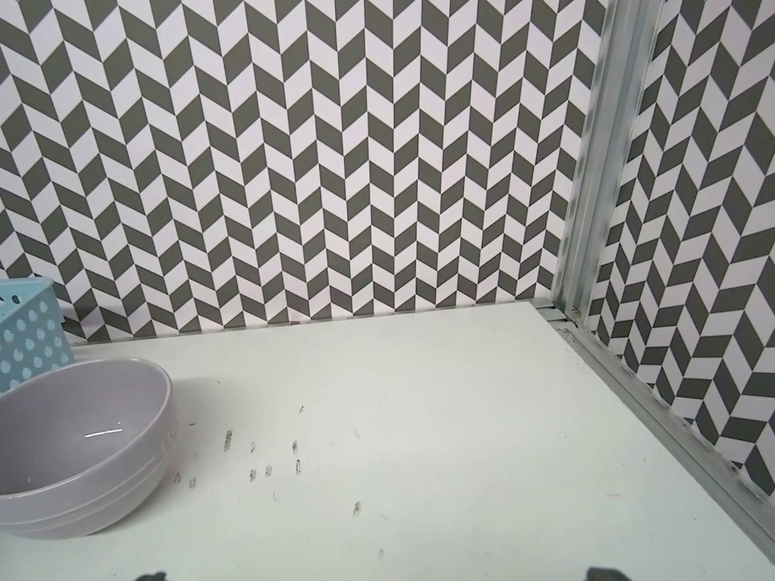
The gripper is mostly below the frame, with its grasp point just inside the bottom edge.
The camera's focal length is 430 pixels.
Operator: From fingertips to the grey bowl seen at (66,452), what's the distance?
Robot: 28.6cm
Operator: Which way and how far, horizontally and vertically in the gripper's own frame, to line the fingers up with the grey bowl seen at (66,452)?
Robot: 19.4cm to the left; 11.9cm down
